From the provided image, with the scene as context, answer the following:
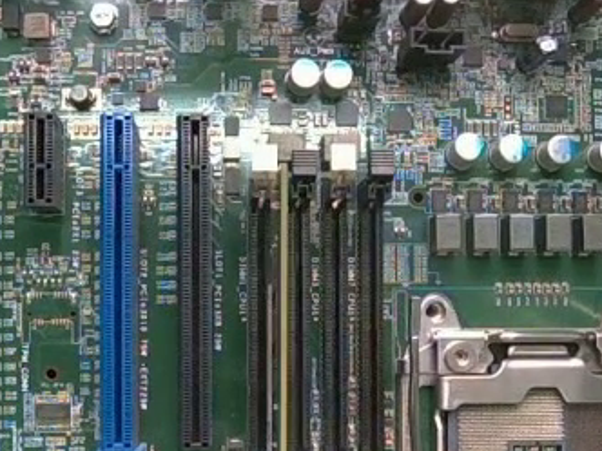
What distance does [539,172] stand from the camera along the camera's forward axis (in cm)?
21.2

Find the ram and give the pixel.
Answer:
[287,374]

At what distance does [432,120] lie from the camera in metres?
0.210

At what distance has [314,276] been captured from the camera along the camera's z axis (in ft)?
0.651

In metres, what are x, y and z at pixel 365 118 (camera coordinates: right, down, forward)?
(0.018, -0.030, 0.208)

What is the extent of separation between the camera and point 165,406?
19.0 cm

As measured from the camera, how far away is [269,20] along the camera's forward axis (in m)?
0.208

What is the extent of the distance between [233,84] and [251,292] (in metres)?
0.059

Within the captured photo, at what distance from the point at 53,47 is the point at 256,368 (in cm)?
10.6

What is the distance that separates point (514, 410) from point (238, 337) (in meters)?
0.079

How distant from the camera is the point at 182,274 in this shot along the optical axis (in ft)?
0.636

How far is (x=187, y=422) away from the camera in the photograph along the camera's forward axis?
18.7 cm

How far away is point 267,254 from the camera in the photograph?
19.8cm

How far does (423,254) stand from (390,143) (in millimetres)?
33

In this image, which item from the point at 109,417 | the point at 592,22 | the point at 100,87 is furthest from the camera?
the point at 592,22

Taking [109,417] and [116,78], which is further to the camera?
[116,78]

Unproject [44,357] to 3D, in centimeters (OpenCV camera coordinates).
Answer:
(-7.0, 3.6, 18.8)

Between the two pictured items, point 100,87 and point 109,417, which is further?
point 100,87
